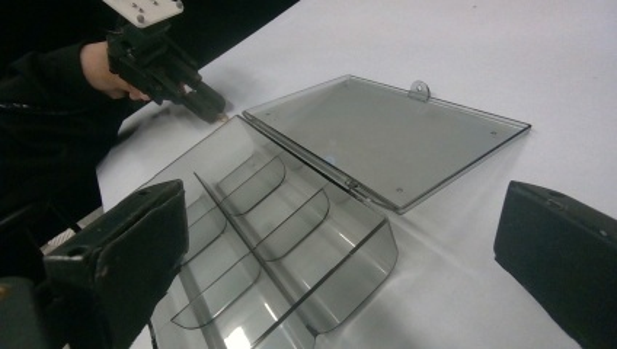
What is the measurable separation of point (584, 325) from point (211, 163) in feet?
0.874

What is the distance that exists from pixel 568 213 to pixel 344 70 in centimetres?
31.0

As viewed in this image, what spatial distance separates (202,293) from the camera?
8.47 inches

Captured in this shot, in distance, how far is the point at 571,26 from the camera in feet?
0.852

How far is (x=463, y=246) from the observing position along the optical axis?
0.172 metres

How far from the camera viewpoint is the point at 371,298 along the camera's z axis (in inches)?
6.73

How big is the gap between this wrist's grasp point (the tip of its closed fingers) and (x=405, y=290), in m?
0.088

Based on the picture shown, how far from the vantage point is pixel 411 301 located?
16.2 centimetres

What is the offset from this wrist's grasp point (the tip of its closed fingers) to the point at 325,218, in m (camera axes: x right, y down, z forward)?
(0.003, 0.024, 0.107)

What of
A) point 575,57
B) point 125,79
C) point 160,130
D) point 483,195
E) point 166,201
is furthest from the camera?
point 160,130

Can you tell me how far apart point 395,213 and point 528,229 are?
12.2 centimetres

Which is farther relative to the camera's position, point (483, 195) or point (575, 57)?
point (575, 57)

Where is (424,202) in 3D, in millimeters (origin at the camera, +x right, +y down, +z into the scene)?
(73, 18, 200)

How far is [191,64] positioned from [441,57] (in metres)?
0.283

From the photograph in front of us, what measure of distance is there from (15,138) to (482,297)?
0.483 meters

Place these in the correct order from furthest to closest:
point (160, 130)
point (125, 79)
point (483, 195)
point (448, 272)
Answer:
point (160, 130)
point (125, 79)
point (483, 195)
point (448, 272)

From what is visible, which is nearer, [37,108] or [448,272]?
[448,272]

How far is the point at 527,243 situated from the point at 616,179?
5.39 inches

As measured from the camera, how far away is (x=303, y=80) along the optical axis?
1.230 feet

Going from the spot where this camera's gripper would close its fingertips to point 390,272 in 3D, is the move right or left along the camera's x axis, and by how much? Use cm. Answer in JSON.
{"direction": "right", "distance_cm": 3.7}

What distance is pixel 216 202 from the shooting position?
254mm

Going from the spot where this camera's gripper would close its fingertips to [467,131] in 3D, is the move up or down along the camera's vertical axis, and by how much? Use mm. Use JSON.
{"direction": "up", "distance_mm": 37}

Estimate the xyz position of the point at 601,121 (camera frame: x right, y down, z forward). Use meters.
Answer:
(0.179, -0.032, 0.192)

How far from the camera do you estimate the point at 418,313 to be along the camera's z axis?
157 mm

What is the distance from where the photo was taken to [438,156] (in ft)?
0.723

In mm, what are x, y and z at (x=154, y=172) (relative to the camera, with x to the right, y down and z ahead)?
(-176, -2, 362)
